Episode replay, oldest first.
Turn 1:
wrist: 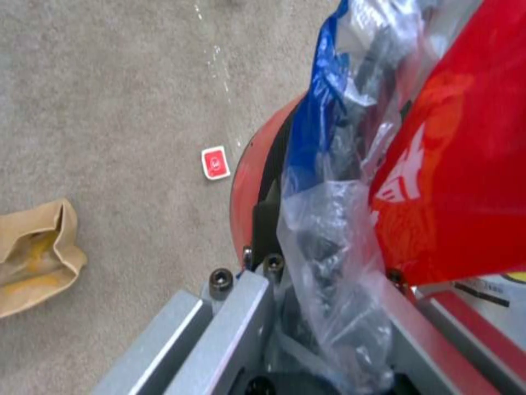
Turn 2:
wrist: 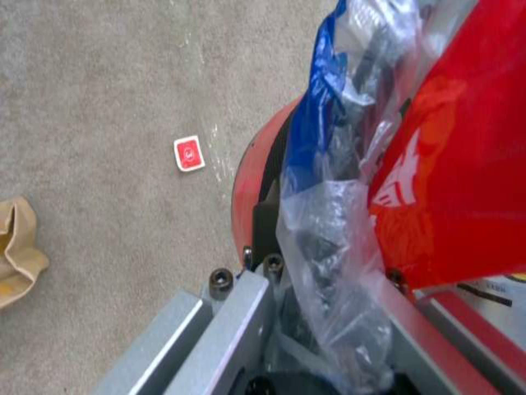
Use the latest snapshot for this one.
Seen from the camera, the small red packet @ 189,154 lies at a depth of 0.50 metres.
